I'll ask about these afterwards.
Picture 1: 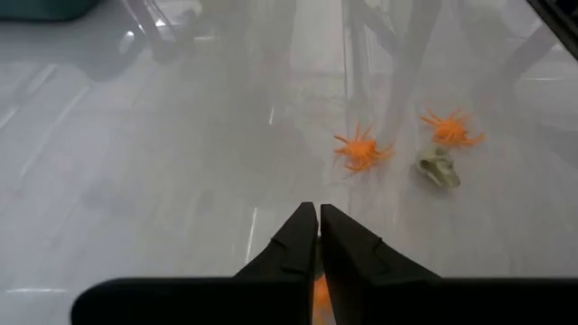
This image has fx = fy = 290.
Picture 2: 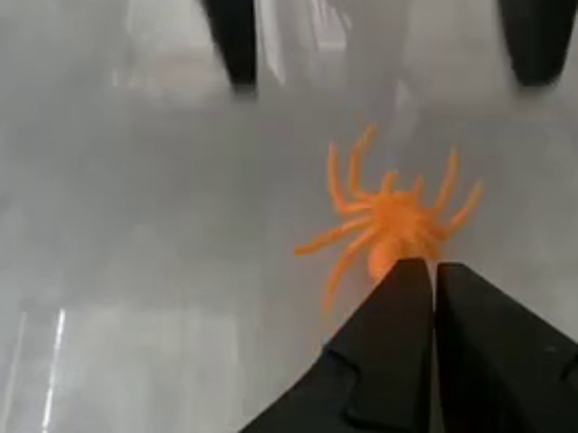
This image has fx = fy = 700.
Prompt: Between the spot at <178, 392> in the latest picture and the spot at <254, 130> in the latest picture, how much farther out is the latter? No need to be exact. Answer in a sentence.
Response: The gap is 3 cm.

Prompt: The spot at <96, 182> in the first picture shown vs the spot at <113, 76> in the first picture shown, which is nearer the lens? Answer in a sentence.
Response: The spot at <96, 182> in the first picture shown is closer.

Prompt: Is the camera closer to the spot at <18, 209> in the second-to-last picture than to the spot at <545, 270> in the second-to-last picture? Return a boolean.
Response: false

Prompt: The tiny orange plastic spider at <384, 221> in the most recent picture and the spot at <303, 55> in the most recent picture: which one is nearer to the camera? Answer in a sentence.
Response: The tiny orange plastic spider at <384, 221> in the most recent picture is closer.

